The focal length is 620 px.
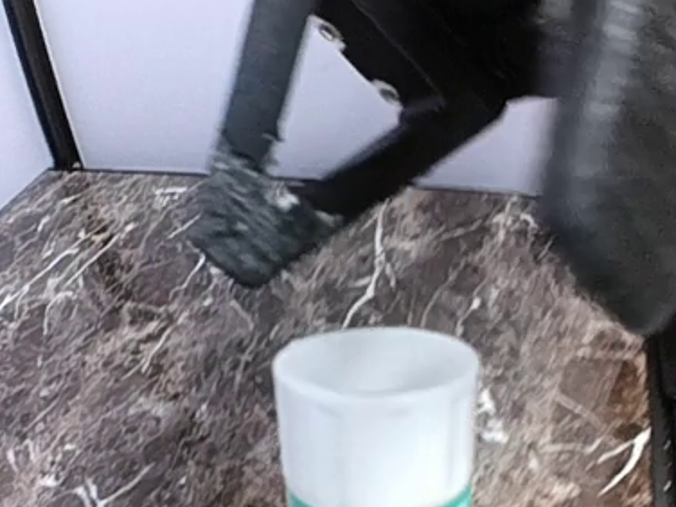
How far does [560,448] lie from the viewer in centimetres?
34.9

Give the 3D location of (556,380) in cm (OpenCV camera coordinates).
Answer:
(14.7, 8.6, 39.3)

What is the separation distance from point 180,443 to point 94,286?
0.214m

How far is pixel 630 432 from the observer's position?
0.349m

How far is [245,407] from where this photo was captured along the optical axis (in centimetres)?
41.0

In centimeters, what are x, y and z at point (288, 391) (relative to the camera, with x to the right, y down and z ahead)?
(-0.5, 1.5, 6.4)

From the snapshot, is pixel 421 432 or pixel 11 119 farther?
pixel 11 119

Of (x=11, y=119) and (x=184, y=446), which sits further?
(x=11, y=119)

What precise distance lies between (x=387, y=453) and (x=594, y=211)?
3.4 cm

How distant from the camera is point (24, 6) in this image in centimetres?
69.0

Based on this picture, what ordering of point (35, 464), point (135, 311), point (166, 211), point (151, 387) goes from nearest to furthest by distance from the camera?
point (35, 464) → point (151, 387) → point (135, 311) → point (166, 211)

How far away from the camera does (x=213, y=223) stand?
10.4 cm

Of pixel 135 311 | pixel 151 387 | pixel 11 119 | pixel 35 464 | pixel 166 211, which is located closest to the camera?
pixel 35 464

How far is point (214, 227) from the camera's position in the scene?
10.4 centimetres

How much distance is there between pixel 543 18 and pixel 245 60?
61 millimetres

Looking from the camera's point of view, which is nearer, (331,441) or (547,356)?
(331,441)

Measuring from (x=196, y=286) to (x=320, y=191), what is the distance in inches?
16.71

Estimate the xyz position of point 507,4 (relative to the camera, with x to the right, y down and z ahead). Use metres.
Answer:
(0.035, -0.053, 0.120)

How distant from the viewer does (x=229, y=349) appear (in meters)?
0.457

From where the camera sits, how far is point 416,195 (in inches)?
23.60

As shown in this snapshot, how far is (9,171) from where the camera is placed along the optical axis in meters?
0.739

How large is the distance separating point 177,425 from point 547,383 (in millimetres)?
253

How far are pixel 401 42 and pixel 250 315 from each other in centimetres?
38.0
